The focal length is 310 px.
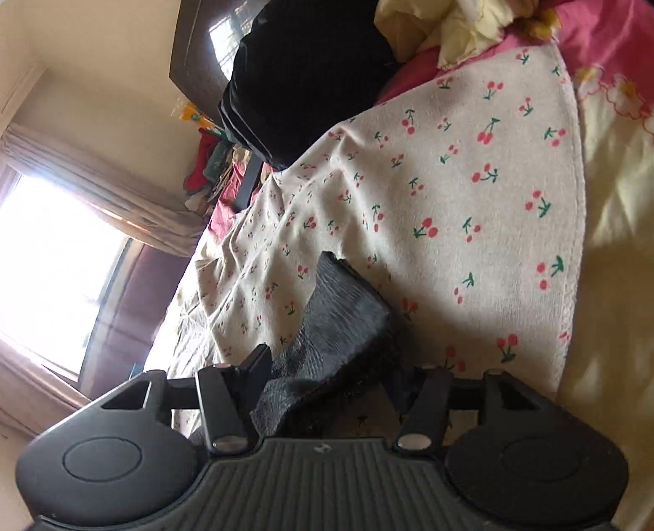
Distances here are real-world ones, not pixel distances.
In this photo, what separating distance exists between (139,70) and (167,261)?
1305mm

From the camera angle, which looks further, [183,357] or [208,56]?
[208,56]

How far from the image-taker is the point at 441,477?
0.140 feet

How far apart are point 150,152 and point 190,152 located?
31.5cm

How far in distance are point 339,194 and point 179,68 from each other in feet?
4.390

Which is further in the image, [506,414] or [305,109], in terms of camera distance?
[305,109]

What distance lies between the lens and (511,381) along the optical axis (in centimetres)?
7.7

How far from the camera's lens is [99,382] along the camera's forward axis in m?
1.797

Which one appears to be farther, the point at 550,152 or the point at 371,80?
the point at 371,80

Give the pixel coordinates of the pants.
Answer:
[343, 315]

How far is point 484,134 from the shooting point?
144 millimetres

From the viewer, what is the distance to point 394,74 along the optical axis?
283mm

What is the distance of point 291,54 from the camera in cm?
26.4

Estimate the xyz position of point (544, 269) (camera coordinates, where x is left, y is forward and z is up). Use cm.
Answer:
(-7.8, 9.2, -0.1)

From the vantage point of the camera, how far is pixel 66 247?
186.5 centimetres

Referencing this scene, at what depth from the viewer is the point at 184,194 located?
2.096 metres

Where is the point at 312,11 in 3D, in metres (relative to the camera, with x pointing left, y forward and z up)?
(0.013, 0.236, 0.255)

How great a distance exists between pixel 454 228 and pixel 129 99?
2.246m
